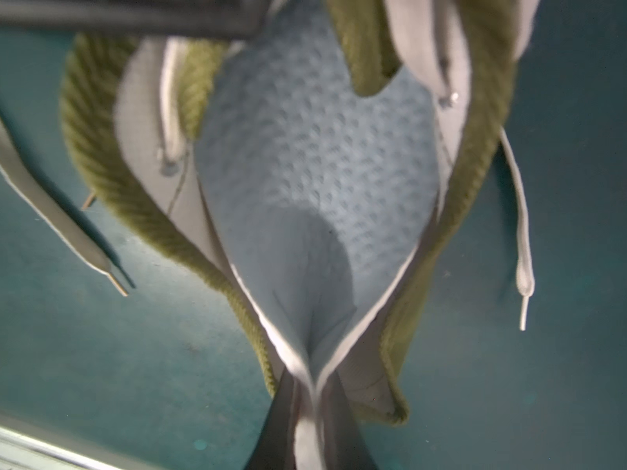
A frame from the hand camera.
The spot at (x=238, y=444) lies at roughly 22.2 centimeters from the camera.
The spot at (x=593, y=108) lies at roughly 14.0 centimeters from the camera.
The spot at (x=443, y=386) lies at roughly 19.7 centimeters from the camera.
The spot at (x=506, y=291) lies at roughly 17.2 centimeters from the camera.
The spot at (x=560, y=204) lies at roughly 15.5 centimeters from the camera.
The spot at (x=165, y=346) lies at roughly 19.0 centimeters from the camera.
